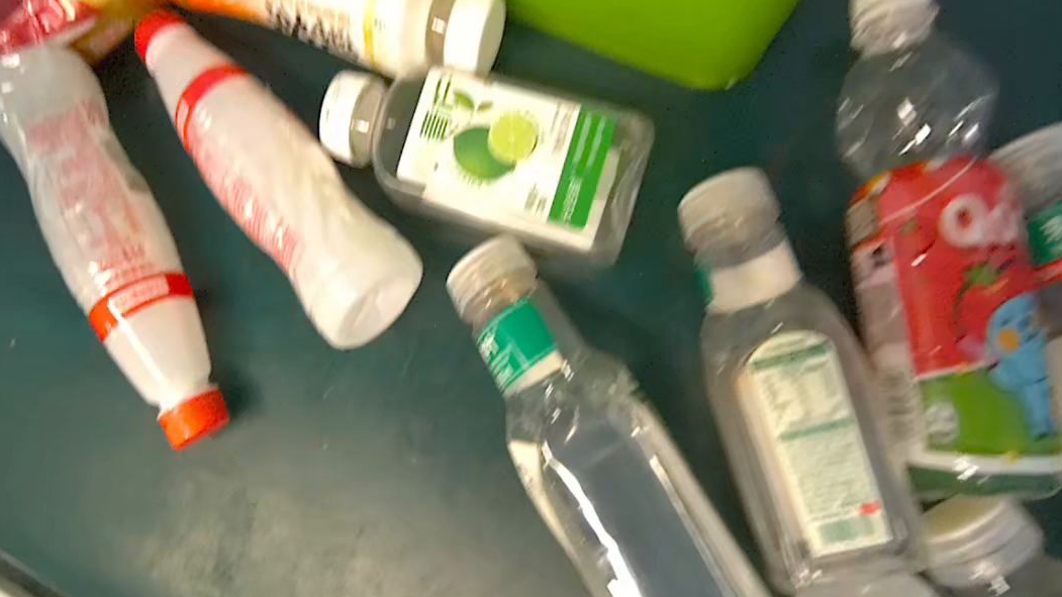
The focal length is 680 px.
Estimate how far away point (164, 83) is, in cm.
35.3
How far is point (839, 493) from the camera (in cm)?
25.1
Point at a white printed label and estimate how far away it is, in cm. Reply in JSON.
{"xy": [793, 393], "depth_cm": 26.3}
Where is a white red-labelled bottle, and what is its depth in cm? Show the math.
Location: (99, 216)
Endpoints: (18, 51), (204, 435)
Span in pixels = √((204 − 18)² + (435 − 51)²) = 427 px
Physical span ≈ 20.6 cm
Distance = focal length × physical span / span in pixels = 680 × 20.6 / 427 = 32.8 cm
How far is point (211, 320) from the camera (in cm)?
37.4
